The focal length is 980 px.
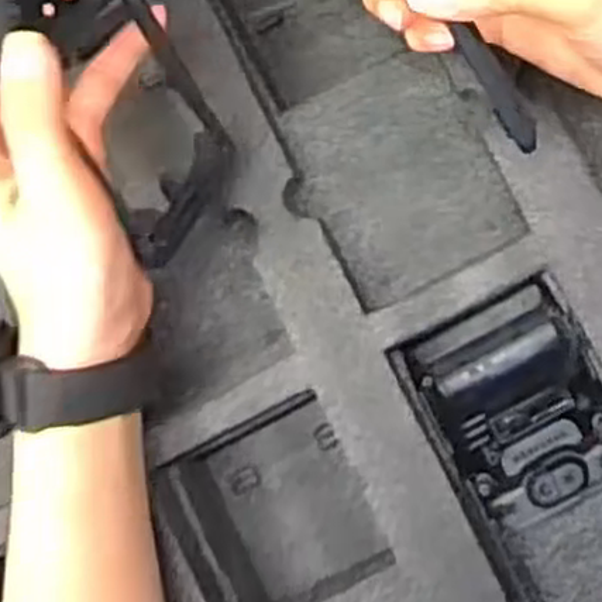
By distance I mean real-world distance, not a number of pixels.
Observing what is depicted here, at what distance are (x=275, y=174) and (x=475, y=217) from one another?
0.094 meters

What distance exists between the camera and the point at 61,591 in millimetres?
400

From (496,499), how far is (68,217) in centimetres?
22.4

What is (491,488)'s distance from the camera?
43.8 cm

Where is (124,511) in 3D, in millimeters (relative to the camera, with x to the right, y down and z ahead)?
(-67, 80, 404)

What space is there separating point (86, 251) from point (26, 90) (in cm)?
6.0

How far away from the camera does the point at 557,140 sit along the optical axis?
415 mm

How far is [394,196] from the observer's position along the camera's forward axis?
1.483ft

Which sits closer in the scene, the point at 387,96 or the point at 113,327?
the point at 113,327

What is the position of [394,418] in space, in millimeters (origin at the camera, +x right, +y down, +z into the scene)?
(40, 50, 427)

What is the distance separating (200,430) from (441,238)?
0.137 meters

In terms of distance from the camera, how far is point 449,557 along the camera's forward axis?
423 mm

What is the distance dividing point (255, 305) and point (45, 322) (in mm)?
116

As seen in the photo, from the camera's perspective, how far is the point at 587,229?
413mm

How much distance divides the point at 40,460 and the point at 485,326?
21.3cm

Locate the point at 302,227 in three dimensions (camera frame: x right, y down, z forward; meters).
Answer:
(0.001, -0.032, 0.436)

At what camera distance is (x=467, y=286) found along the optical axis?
422 mm

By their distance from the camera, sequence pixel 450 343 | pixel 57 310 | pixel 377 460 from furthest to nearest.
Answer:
pixel 450 343, pixel 377 460, pixel 57 310

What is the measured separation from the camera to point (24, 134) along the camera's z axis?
0.330 m

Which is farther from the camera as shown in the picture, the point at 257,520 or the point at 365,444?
the point at 257,520

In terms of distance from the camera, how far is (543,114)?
16.63 inches

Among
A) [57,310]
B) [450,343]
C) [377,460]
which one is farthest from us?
[450,343]

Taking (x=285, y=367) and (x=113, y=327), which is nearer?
(x=113, y=327)
